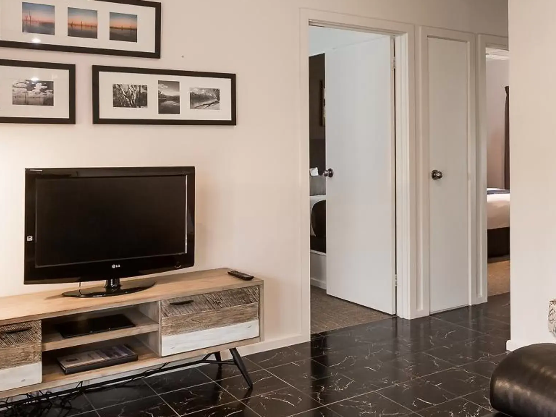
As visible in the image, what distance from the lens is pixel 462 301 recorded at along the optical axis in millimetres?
4879

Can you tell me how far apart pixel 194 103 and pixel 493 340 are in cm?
242

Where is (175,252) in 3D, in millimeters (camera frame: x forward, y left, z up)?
(3299, 532, -231)

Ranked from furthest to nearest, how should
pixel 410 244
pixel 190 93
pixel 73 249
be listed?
pixel 410 244 → pixel 190 93 → pixel 73 249

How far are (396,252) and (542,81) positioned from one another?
1.61m

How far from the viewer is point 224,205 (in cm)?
373

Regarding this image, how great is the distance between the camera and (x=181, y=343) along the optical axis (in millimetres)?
3101

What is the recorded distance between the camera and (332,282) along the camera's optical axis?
530 centimetres

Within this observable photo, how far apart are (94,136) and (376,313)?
2.54 metres

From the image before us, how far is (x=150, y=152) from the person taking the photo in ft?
11.4

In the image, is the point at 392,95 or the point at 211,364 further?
the point at 392,95

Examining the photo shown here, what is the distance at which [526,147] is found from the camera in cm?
371

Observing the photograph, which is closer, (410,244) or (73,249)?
(73,249)

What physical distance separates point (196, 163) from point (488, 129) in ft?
18.6

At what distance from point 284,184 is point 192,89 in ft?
2.74

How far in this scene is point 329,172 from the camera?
5211 millimetres

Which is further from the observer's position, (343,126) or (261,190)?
(343,126)

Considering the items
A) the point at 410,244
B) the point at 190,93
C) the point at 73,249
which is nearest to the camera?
the point at 73,249

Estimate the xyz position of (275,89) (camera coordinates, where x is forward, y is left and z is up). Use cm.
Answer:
(390, 1, 74)

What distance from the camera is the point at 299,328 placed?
4.08 m

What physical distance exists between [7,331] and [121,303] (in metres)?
0.49

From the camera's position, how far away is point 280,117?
3934 millimetres

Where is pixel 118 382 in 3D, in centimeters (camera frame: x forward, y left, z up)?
(343, 86, -93)
